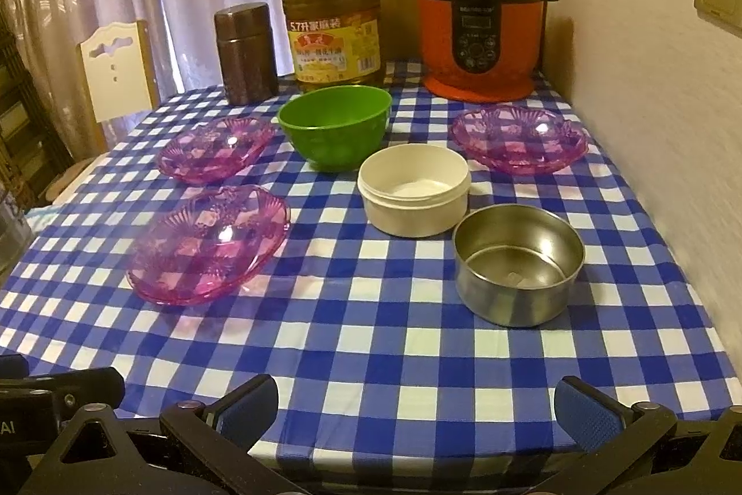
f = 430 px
- To swap the brown canister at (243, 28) and the red pressure cooker, which way should someone at the camera slide the red pressure cooker, right or left?
- Left
- Which way, left or right, should the view swing so the shot moves off the brown canister and onto the red pressure cooker?
- Right
- Which way should the pink bowl at (514, 139) be pushed to move it toward the nearest side edge of the photo, left or right?
- Right
